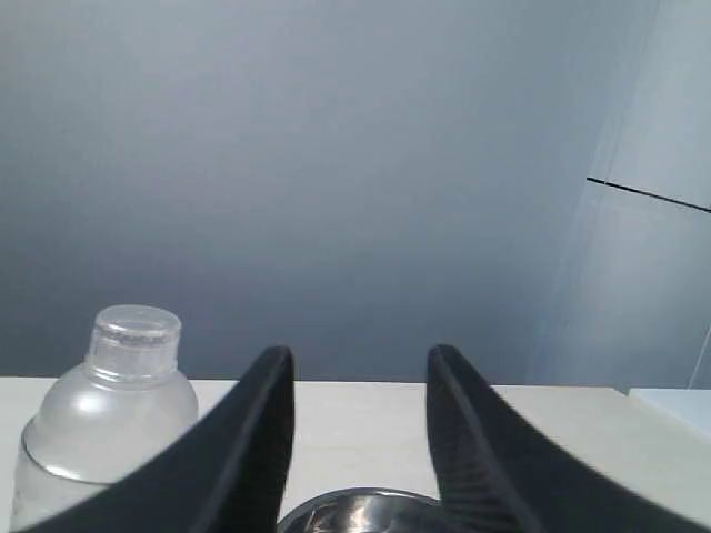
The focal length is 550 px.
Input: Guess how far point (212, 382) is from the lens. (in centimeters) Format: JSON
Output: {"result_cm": 71}
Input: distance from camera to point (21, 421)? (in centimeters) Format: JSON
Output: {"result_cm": 55}
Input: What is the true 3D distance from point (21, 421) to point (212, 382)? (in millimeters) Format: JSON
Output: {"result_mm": 218}
